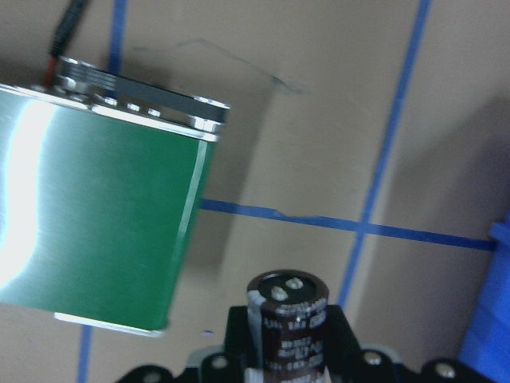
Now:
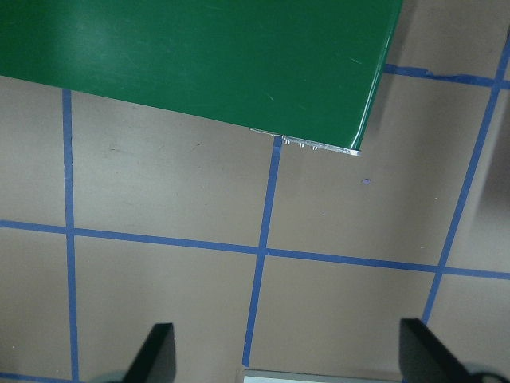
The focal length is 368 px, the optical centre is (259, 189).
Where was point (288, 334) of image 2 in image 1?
out of view
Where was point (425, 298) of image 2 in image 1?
out of view
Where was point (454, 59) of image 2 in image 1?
[308, 199]
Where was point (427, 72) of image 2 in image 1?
[276, 212]
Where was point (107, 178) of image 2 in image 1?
out of view
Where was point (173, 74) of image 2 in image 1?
out of view
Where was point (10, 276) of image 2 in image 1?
out of view
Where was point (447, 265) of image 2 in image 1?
out of view
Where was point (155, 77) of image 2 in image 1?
out of view
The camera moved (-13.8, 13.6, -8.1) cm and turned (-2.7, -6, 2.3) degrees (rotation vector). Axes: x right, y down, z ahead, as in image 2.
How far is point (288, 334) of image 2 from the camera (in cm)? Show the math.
In image 1: out of view, so can't triangulate
Estimated depth ~ 52.1 cm
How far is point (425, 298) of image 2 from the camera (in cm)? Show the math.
In image 1: out of view, so can't triangulate
Estimated depth ~ 50.5 cm
